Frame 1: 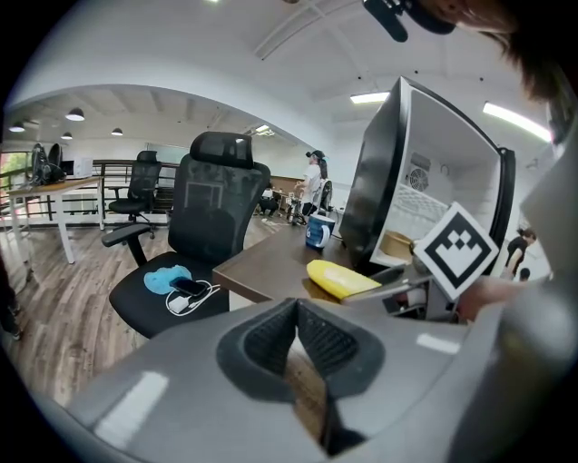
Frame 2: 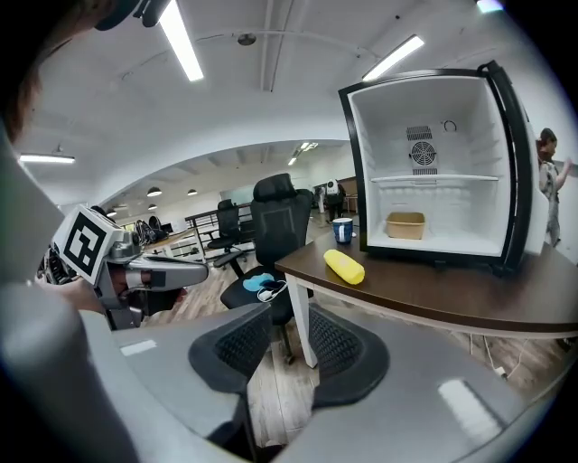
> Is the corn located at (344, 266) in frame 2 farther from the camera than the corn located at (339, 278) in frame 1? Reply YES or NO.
YES
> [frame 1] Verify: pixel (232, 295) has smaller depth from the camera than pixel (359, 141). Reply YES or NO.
YES
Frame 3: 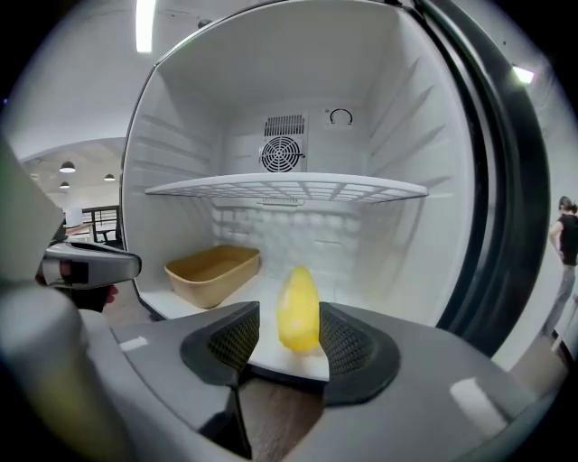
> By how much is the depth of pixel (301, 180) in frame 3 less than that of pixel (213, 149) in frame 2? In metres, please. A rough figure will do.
2.08 m
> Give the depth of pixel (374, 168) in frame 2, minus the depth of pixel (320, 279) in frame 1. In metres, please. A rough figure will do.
0.18 m
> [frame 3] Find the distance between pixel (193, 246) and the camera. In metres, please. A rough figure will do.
Approximately 0.27 m
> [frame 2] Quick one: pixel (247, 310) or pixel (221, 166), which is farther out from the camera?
Pixel (221, 166)
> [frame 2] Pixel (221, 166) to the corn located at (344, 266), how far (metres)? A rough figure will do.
Approximately 4.80 m
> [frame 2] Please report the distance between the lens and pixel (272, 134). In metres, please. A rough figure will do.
Approximately 2.35 m
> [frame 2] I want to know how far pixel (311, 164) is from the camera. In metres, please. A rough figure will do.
Approximately 4.86 m
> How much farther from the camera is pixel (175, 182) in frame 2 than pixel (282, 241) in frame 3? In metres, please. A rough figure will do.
3.21 m
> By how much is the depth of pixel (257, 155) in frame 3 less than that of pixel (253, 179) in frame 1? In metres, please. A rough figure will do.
0.36 m
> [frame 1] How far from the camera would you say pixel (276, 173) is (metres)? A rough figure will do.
Approximately 4.42 m
